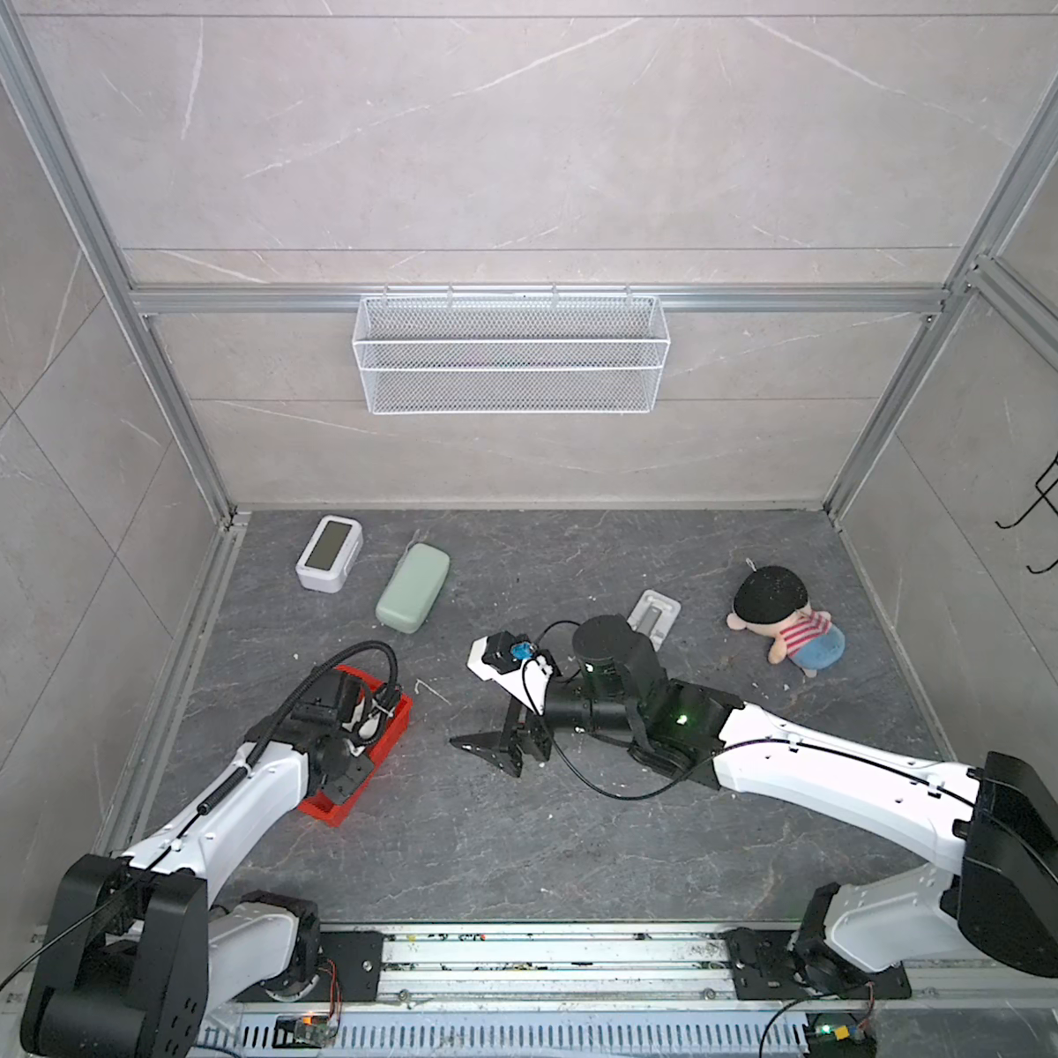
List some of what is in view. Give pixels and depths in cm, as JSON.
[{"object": "mint green zipper case", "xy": [406, 604], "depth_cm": 104.7}, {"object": "white digital clock", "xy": [333, 547], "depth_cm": 111.6}, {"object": "aluminium base rail", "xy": [305, 989], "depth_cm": 72.3}, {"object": "red plastic bin", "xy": [316, 807], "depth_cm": 81.1}]
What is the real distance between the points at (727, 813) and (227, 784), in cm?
64.8
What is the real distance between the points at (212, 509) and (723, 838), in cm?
104.4
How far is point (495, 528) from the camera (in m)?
1.207
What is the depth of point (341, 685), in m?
0.721
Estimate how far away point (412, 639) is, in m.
1.044
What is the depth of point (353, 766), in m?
0.800
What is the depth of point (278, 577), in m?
1.129
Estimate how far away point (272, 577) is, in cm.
113.0
